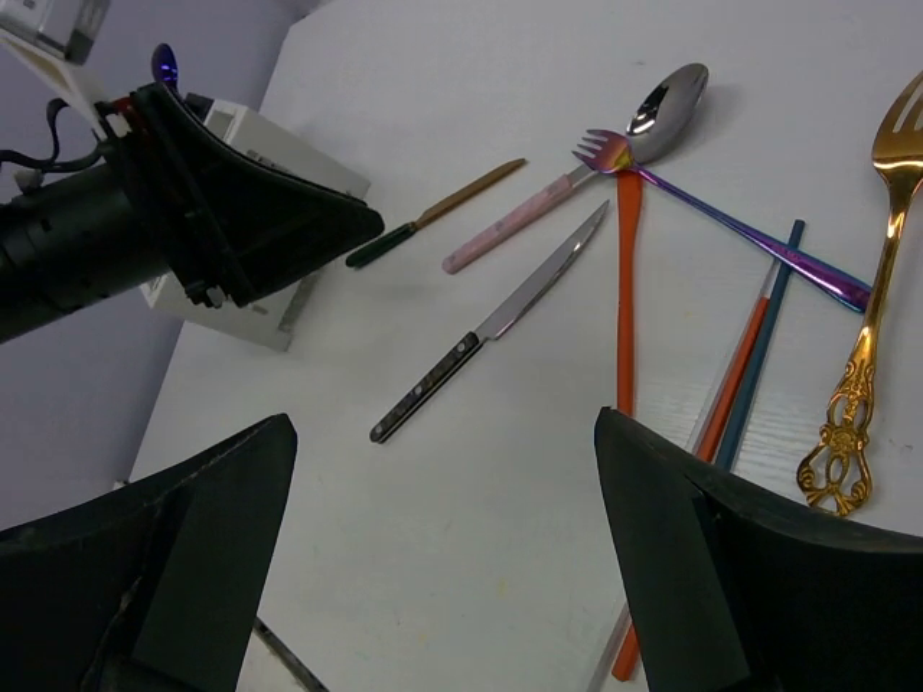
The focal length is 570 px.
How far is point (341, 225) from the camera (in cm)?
28.5
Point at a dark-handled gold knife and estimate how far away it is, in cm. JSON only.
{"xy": [492, 330], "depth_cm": 37.3}
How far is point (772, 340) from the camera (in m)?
0.26
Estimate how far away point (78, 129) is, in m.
0.71
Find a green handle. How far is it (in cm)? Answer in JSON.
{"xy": [408, 231], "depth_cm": 47.3}
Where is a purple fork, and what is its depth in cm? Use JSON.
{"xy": [607, 154], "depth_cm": 33.5}
